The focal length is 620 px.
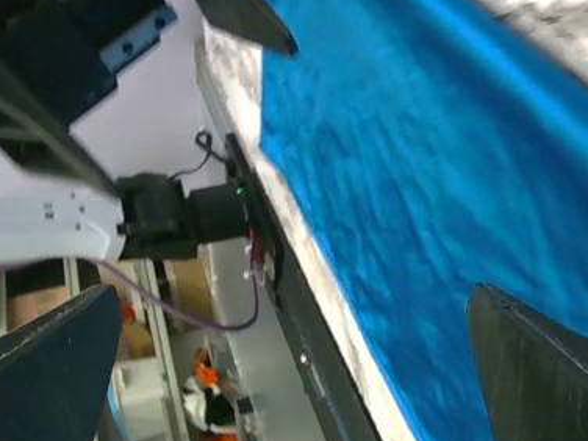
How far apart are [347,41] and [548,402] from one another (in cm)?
27.0

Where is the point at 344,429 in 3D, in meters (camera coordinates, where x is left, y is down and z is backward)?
(-0.043, 0.175, -0.513)

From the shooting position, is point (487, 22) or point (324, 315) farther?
point (324, 315)

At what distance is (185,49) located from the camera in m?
0.85

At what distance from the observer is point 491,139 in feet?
0.74

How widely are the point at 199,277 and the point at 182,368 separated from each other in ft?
1.59

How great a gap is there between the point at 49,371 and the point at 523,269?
0.553 feet

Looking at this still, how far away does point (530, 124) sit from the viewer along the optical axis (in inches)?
7.86

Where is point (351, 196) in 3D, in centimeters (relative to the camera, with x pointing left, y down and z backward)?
(-3.5, -1.5, -37.9)

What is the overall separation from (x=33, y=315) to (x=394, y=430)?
2.68 metres

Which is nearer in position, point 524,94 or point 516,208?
point 524,94

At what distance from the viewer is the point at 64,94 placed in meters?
0.28

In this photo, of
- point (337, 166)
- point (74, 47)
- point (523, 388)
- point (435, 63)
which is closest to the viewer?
point (523, 388)

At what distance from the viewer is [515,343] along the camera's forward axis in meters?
0.12

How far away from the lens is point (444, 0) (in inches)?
9.01

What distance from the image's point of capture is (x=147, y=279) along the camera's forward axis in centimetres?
283.6

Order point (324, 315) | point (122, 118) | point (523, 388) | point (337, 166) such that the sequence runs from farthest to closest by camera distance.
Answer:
point (122, 118)
point (324, 315)
point (337, 166)
point (523, 388)

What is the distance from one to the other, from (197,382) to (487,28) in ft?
7.86

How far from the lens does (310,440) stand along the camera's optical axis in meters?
0.64

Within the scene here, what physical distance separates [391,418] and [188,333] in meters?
2.44

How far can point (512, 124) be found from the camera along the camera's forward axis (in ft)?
0.69

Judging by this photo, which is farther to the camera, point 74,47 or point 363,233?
point 363,233

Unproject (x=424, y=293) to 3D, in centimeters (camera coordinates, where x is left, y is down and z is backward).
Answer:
(-6.5, 3.6, -30.5)
